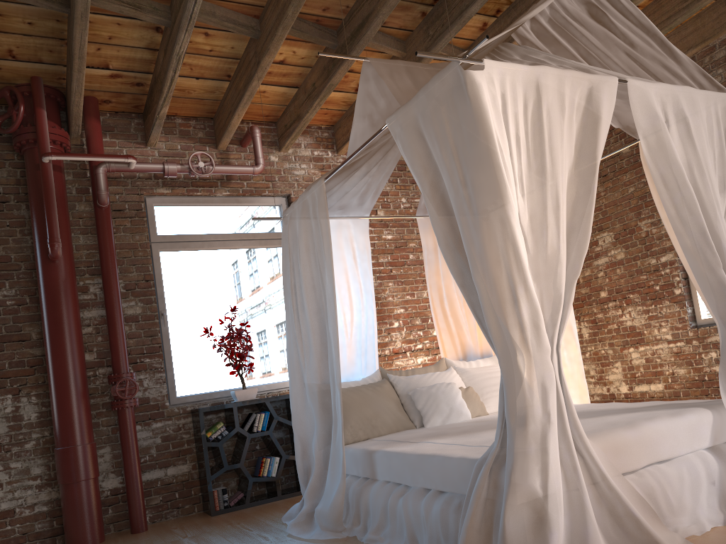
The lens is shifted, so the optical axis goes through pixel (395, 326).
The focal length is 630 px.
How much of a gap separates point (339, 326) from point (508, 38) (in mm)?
2514

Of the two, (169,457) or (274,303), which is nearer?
(169,457)

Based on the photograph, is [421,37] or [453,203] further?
[421,37]

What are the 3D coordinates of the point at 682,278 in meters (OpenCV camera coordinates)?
(2.62, -0.44, 5.68)

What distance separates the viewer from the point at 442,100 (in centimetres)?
262

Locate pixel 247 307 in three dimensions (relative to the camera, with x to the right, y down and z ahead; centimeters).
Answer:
(-132, -16, 561)

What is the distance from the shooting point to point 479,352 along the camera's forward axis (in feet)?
16.6

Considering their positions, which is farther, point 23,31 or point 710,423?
point 23,31

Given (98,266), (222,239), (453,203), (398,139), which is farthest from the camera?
(222,239)

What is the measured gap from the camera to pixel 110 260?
4.80m

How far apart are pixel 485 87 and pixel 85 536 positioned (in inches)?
158

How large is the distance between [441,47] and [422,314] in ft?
8.66

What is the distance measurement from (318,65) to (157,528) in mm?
3782

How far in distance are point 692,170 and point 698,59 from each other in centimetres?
293

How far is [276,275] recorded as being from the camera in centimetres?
577

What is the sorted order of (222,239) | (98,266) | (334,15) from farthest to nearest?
1. (222,239)
2. (98,266)
3. (334,15)

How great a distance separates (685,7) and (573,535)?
4.24 metres

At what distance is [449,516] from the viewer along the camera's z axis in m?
2.81

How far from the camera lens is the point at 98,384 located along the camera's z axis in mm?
4872

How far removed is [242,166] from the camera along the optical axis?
17.2ft

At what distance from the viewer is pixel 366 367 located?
15.0ft

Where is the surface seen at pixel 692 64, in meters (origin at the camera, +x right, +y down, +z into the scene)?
(1.54, -1.36, 3.24)

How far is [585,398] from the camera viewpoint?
460 cm
